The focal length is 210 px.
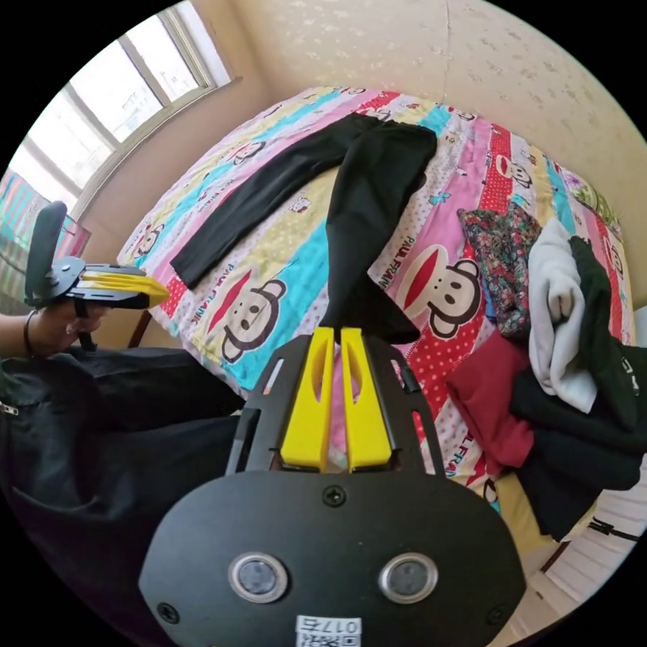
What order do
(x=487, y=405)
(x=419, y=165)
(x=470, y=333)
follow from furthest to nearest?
(x=419, y=165)
(x=470, y=333)
(x=487, y=405)

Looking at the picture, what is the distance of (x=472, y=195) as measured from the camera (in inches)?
15.43

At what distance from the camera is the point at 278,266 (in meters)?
0.409

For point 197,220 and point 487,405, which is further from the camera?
point 197,220

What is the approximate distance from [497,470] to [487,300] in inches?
11.91

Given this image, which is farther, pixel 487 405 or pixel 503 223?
pixel 503 223

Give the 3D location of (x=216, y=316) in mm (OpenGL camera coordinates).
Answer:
(-222, 17, -397)

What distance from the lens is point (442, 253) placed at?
0.363 metres

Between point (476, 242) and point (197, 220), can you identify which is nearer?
point (476, 242)

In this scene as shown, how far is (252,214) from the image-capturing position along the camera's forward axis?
46.5 centimetres

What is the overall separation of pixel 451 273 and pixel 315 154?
1.608 ft

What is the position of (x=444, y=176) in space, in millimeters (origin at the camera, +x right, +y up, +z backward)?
(323, 409, -423)

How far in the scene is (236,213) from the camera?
1.580ft

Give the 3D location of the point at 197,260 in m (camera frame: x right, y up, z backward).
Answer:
(-0.320, 0.162, -0.459)

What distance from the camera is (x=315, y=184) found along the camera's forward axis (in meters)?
0.470

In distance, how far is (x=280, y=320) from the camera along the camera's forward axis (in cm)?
36.9

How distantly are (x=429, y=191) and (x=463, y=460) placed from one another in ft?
1.911

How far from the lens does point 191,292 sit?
1.433 ft

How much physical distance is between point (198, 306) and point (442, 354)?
0.501 meters

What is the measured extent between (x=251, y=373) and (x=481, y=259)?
1.535 ft

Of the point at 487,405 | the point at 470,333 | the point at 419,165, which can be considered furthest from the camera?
the point at 419,165

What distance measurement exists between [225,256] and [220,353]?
0.234 metres

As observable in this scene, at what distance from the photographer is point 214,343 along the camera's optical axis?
0.378 m
